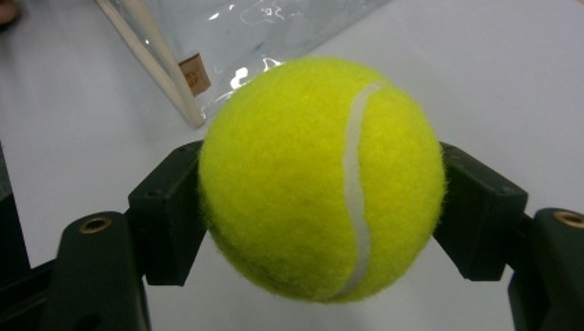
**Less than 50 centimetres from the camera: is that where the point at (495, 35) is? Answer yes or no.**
yes

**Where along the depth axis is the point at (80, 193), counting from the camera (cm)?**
23.1

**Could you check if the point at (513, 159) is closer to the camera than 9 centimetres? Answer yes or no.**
no

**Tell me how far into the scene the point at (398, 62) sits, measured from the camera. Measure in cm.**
25.7

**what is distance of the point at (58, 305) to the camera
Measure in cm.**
5.0

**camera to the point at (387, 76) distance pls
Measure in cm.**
25.2

